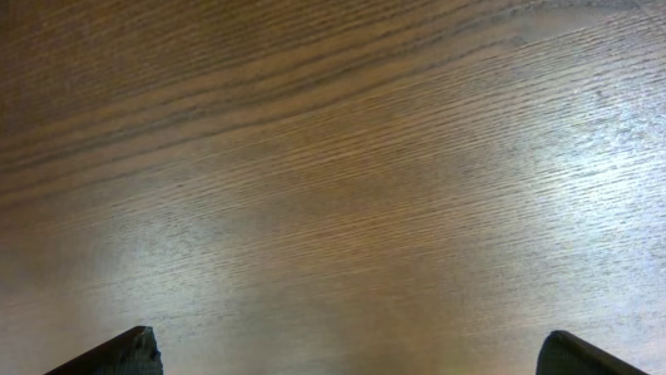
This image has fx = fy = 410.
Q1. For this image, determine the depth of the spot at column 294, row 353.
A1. ~11.6 inches.

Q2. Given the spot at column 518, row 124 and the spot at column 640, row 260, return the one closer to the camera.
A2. The spot at column 518, row 124.

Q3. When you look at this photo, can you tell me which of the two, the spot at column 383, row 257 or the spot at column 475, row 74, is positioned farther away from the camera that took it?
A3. The spot at column 383, row 257.

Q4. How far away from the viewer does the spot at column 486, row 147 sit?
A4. ~7.6 inches.

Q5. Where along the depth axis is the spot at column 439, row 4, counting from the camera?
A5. ~6.4 inches.

